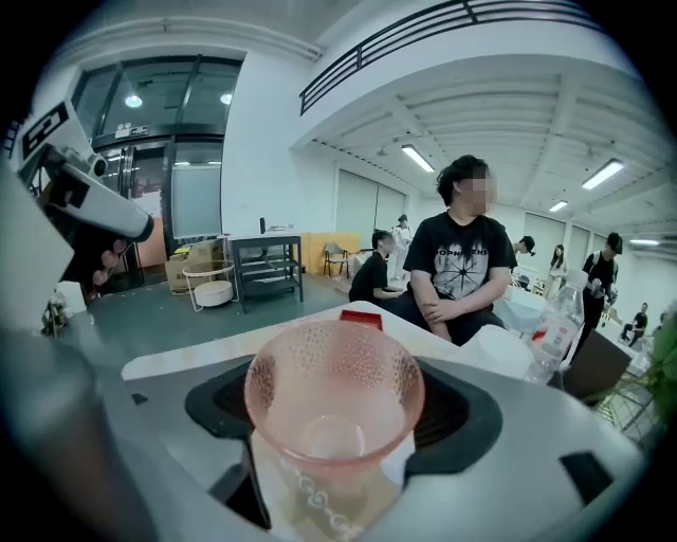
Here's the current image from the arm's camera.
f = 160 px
[request] Please give distance of the point at column 483, row 289 from the point at column 246, row 209. Report lengths in feet. Tell me briefly.
[reply] Close to 10.2 ft.
[request] Which is more close to camera, the point at column 246, row 209 or the point at column 483, row 289? Tell me briefly.
[reply] Should be the point at column 483, row 289.
[request] Let me know the depth of the point at column 243, row 322. Report lengths in feet. Tell me briefly.
[reply] Roughly 4.5 ft from the viewpoint.
